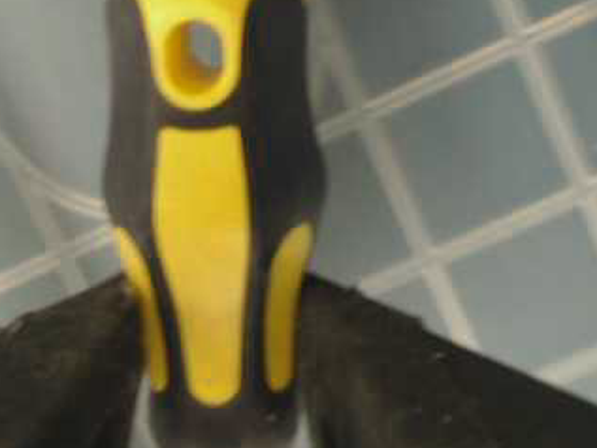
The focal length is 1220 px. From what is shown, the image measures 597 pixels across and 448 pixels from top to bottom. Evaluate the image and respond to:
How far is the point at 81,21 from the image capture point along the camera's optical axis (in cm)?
18.5

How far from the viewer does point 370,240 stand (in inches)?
7.53

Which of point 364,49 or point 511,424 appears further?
point 364,49

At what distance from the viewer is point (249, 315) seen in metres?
0.133

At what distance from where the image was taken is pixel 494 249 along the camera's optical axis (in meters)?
0.191

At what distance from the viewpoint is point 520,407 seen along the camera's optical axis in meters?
0.101

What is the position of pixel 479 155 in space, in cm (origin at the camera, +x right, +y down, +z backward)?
(2.7, -1.0, -18.8)

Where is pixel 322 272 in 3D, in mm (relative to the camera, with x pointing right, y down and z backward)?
(4, 8, -193)

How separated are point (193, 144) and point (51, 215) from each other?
0.074 metres

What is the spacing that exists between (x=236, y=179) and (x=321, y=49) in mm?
65

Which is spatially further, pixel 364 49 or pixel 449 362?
pixel 364 49

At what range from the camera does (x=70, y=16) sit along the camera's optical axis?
185 millimetres

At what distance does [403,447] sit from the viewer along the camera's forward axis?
95mm

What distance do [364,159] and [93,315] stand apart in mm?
70

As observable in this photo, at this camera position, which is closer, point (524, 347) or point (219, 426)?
point (219, 426)

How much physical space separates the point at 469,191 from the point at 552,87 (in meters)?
0.020

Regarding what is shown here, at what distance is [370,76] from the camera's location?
186 millimetres

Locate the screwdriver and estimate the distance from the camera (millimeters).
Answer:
(204,228), 127 millimeters
